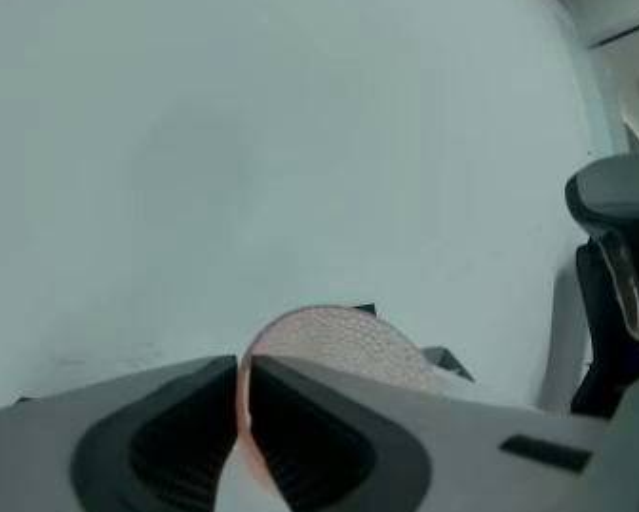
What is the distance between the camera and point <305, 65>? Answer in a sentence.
Point <305, 65> sits about 47.4 cm away.
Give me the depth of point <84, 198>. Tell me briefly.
Close to 31.2 cm.
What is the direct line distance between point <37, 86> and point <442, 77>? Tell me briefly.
~87.1 cm
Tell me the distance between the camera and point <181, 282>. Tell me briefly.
Roughly 39.5 cm from the viewpoint.
